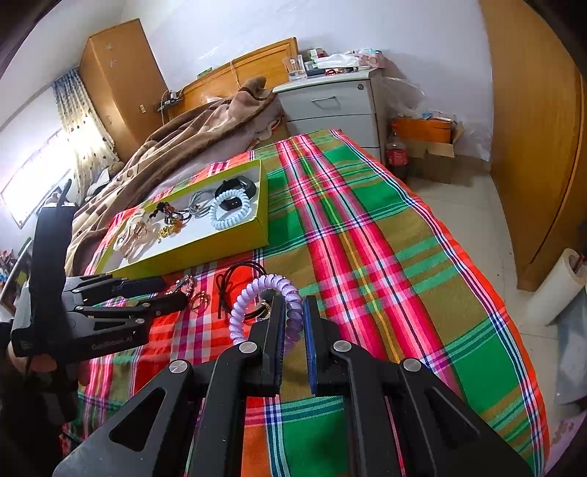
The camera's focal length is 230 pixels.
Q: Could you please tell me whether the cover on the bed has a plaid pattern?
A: Yes, the cover on the bed has a plaid pattern.
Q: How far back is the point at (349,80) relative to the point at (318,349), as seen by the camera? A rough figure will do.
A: ~55 cm.
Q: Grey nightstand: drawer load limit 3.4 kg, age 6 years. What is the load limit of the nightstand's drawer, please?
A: The drawer's load limit is 3.4 kg.
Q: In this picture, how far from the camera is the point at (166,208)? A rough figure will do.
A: ~30 cm.
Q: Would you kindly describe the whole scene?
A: This is a bedroom where a black gripper holds a coiled hair tie over a bed covered in bright plaid fabric. A yellow-green box with a white inside holds more hair ties and small items, and a brown blanket lies behind it. In the background are a grey nightstand with things on top, wooden furniture and a patterned curtain by a bright window.
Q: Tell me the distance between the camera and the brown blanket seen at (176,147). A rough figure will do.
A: ~66 cm.
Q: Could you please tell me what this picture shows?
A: It shows black gripper jaws holding a pale purple coiled hair tie above a bed with a colourful plaid cover, next to an open box of hair ties and other small items.
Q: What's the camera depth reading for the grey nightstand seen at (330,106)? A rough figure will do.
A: ~74 cm.
